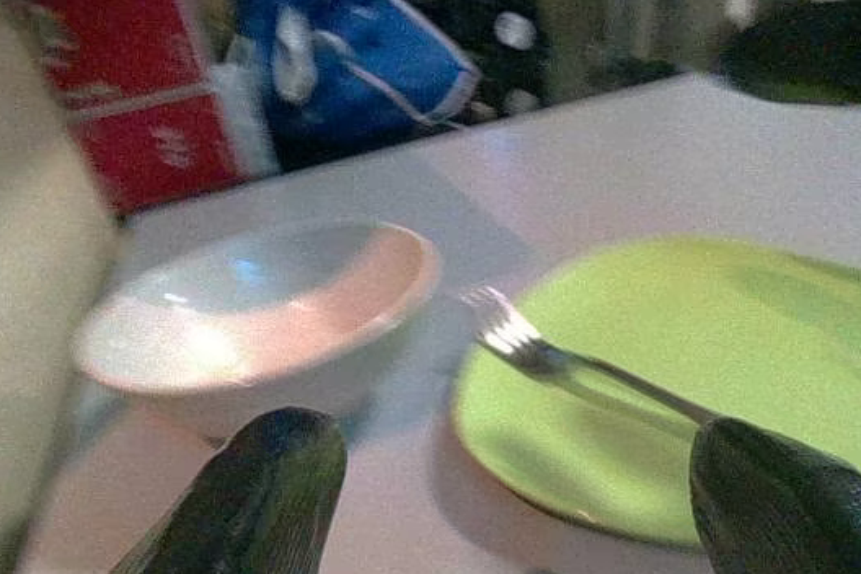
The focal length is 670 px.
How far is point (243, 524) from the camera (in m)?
0.07
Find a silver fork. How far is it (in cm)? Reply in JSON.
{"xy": [507, 335], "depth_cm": 32.8}
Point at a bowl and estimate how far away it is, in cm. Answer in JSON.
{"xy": [264, 320], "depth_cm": 35.4}
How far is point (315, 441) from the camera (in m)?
0.09
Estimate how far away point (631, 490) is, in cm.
24.4
